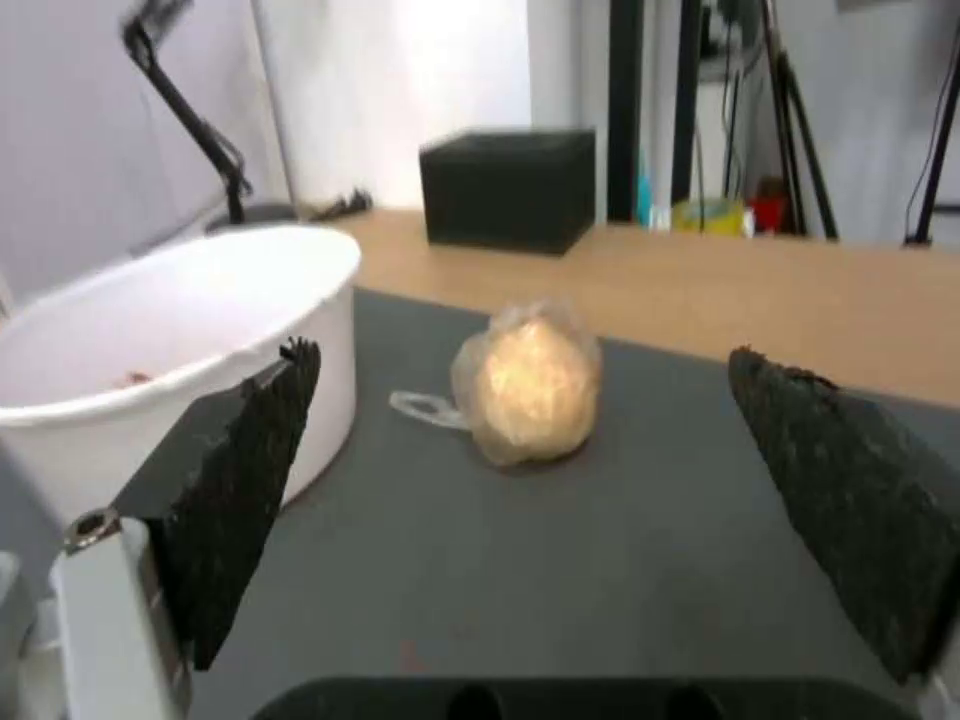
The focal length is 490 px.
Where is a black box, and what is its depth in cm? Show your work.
Pixel: (508, 191)
Opposite edges: (423, 194), (594, 192)
Size in pixels = √((594 - 423)² + (194 - 192)²) = 171 px
Physical size ≈ 22.4 cm
Distance from the camera = focal length × physical size / size in pixels = 490 × 22.4 / 171 = 64.2 cm
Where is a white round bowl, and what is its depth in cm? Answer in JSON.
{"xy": [195, 316], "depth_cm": 41.2}
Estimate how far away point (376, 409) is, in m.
0.38
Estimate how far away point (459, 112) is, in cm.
74.0
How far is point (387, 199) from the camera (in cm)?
86.7
